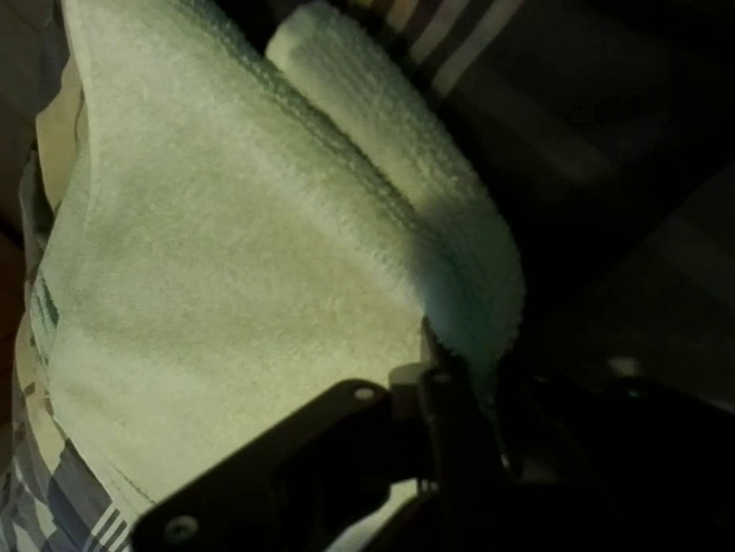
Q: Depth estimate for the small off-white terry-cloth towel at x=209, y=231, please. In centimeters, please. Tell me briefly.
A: It's roughly 20.1 cm from the lens.
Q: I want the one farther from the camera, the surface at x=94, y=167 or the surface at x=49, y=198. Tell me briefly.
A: Probably the surface at x=49, y=198.
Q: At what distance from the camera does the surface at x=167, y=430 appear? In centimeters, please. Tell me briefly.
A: Estimated at 27.9 cm.
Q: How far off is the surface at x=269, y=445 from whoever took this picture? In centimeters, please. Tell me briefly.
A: The camera is 10.3 cm from the surface at x=269, y=445.
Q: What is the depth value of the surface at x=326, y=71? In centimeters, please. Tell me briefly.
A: 16.1 cm from the camera.
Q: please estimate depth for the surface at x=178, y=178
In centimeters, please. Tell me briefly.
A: Depth: 20.1 cm.
